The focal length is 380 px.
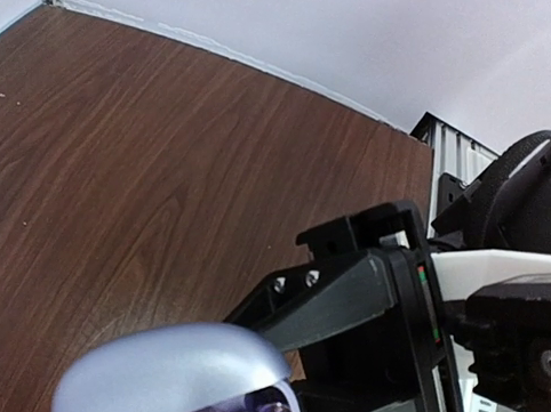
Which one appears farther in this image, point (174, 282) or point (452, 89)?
point (452, 89)

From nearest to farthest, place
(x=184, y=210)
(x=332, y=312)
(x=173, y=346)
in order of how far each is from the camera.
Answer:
(x=173, y=346)
(x=332, y=312)
(x=184, y=210)

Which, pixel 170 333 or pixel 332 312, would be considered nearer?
pixel 170 333

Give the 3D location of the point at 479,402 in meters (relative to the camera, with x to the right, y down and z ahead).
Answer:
(0.221, 0.207, 0.336)

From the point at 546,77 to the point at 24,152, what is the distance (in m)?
0.694

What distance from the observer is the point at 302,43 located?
21.97 inches

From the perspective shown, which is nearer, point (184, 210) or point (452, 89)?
point (184, 210)

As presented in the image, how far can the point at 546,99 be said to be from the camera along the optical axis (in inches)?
18.64

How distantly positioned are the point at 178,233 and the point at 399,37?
1.322 feet

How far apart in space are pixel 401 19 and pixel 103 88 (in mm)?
410

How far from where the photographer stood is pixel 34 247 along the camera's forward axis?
32.1cm

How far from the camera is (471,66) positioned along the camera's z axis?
487mm

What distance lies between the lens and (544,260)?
3.71 inches

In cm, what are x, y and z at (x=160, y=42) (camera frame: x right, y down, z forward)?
(-17.0, -24.6, 52.5)

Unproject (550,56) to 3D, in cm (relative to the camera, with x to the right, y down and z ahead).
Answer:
(38.5, -21.8, 42.3)

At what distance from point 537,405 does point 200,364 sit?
0.276ft

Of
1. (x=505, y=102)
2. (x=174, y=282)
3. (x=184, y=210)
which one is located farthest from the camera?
(x=505, y=102)

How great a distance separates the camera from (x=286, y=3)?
20.21 inches

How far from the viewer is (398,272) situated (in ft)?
0.401

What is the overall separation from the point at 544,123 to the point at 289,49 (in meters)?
0.424

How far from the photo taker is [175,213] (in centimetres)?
37.9

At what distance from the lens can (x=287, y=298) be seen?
0.146 meters

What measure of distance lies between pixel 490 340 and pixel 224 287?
0.934ft
